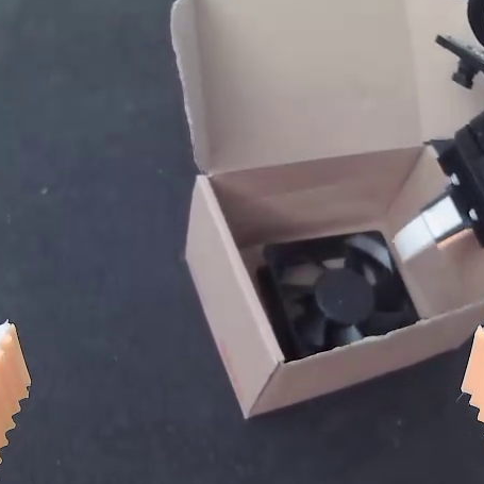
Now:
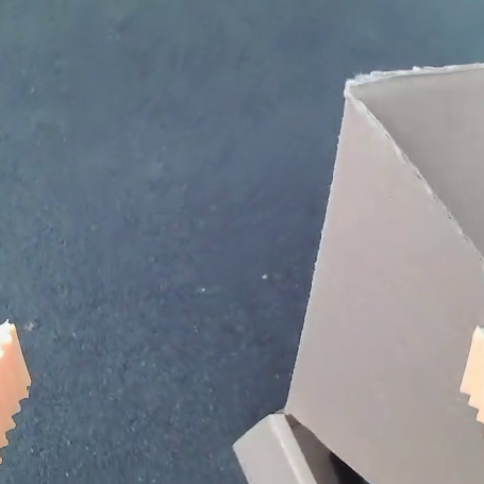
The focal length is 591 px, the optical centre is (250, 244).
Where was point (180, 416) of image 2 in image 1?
[141, 242]
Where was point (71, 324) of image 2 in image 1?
[72, 189]
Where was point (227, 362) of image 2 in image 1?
[175, 211]
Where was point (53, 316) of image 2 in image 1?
[60, 184]
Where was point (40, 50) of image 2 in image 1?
[55, 38]
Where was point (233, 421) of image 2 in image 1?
[178, 246]
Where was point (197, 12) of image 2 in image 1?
[165, 15]
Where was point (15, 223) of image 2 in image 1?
[37, 134]
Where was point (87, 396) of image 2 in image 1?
[79, 229]
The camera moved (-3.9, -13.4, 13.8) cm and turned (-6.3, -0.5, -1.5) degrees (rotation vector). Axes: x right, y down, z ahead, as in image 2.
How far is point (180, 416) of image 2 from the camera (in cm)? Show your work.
Match in image 1: (141, 242)
Lens distortion: too large to triangulate
Depth ≈ 27.8 cm
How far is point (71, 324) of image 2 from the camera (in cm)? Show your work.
Match in image 1: (72, 189)
Lens distortion: too large to triangulate
Depth ≈ 28.8 cm
